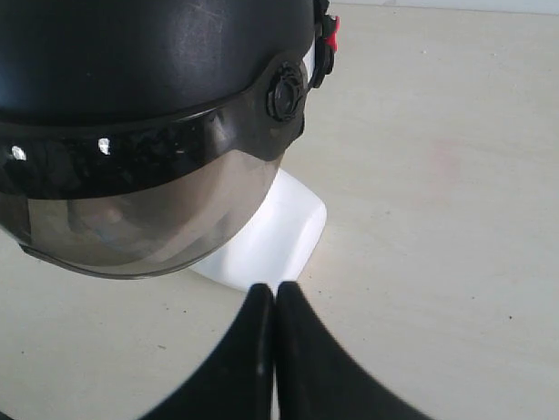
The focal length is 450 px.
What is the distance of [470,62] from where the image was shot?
0.61m

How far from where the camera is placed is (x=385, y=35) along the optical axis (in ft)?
2.21

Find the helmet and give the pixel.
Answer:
(138, 49)

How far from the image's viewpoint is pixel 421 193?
52.6cm

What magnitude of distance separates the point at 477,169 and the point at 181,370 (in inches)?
15.71

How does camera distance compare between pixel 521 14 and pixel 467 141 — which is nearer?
pixel 467 141

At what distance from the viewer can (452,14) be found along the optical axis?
666 mm

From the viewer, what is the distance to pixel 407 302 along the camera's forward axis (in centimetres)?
46.6

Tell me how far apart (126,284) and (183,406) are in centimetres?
51.5

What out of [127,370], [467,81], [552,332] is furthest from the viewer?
[467,81]

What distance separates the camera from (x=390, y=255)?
1.626 feet

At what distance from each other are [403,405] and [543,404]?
1.368 ft

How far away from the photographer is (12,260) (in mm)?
605

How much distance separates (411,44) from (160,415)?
2.233 feet

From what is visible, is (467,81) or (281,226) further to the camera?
(467,81)

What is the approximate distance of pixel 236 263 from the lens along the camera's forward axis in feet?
1.50

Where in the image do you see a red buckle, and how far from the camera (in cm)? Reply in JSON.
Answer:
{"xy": [330, 32], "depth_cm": 33.0}

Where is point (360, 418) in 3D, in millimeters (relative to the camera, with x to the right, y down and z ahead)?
(11, 28, 62)

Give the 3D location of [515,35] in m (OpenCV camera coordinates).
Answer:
(0.325, -0.239, 0.618)
